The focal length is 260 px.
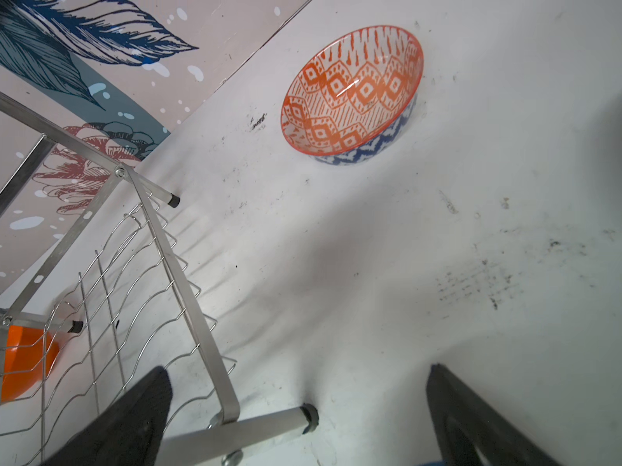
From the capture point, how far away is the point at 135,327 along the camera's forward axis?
12.28 inches

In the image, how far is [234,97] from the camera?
39.2 cm

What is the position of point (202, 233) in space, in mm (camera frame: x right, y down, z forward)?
(-133, 1, 315)

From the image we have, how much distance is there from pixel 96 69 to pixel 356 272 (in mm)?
496

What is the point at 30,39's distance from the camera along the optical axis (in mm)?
344

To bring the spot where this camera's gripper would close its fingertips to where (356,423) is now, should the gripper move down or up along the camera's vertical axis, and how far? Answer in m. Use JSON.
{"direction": "down", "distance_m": 0.069}

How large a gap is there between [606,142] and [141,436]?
0.894 ft

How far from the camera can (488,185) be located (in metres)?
0.189

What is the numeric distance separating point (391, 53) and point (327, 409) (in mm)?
263

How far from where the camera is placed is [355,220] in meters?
0.227

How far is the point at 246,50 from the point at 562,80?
424 millimetres

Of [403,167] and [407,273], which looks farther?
[403,167]

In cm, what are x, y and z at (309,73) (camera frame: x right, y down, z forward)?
(-0.2, -14.0, 24.2)

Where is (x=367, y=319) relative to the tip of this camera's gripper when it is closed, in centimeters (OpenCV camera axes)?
(4.7, 1.0, 10.0)

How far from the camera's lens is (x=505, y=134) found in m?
0.196

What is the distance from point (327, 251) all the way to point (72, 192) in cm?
58.5

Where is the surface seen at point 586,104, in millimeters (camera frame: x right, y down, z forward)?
(181, -80, 179)

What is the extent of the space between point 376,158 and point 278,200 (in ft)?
0.344

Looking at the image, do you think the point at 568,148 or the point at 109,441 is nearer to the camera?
the point at 109,441

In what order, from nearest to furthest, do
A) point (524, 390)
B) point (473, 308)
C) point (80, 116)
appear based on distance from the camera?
point (524, 390), point (473, 308), point (80, 116)

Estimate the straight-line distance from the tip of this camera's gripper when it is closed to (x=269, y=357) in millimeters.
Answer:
138

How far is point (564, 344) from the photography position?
0.146 metres

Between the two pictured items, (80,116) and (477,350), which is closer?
(477,350)

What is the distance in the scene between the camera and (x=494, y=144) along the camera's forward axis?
197 millimetres

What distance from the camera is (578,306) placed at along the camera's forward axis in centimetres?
14.9

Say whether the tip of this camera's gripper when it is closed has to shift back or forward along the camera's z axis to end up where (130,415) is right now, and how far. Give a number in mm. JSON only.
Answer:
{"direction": "back", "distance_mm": 24}

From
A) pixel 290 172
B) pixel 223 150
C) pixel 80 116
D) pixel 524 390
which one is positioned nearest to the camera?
pixel 524 390
